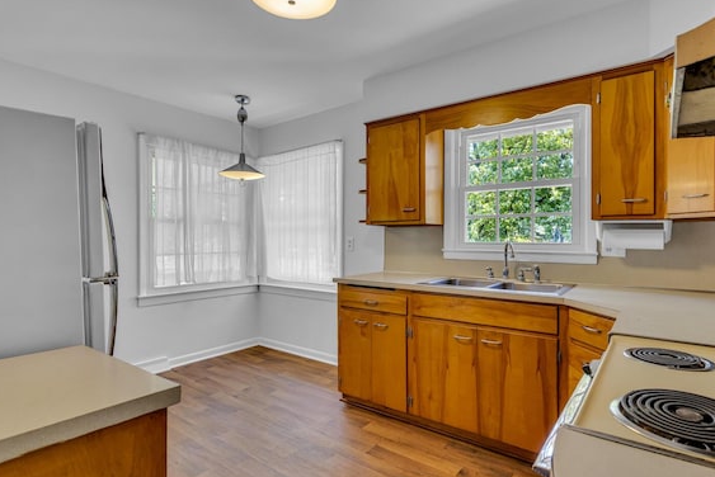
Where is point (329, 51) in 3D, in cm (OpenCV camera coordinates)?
(-19, -130, 279)

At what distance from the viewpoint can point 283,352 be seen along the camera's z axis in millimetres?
4295

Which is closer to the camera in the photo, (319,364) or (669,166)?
(669,166)

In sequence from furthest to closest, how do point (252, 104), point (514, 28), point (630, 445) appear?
point (252, 104) → point (514, 28) → point (630, 445)

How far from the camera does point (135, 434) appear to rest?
0.77 meters

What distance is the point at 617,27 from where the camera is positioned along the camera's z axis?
2.16 m

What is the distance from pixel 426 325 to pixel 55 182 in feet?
6.53

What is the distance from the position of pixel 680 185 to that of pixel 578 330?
860 mm

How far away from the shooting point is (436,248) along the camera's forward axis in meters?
3.12

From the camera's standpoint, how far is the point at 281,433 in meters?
2.49

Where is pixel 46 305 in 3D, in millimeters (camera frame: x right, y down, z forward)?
(-823, 178, 1065)

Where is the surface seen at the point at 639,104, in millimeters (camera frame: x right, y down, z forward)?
(1482, -702, 2048)

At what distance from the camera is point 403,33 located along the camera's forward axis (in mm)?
2525

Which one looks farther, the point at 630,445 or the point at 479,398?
the point at 479,398

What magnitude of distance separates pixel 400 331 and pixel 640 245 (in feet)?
4.85

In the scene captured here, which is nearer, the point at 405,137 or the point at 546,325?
the point at 546,325

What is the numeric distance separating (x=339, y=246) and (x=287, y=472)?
214 centimetres

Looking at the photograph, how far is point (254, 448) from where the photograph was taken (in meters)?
2.31

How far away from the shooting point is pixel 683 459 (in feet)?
1.82

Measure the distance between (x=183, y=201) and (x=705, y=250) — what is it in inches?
158

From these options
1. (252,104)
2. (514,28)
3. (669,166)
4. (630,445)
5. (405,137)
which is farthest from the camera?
(252,104)

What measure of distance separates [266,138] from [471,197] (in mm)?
2599

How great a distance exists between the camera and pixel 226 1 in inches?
87.0
